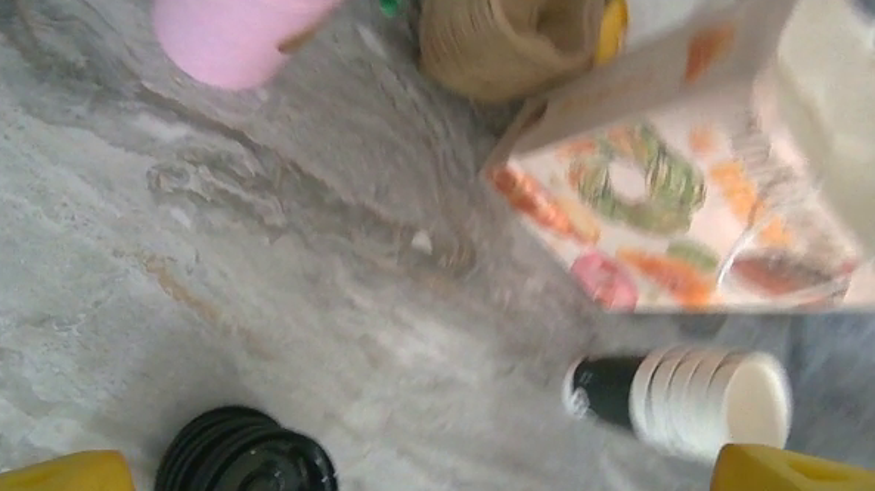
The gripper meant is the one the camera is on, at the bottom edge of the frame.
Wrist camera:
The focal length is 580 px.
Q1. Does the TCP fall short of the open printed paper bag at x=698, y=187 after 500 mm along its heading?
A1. No.

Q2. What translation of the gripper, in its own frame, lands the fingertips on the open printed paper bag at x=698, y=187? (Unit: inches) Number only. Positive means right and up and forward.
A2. 7.4, -2.0, 11.9

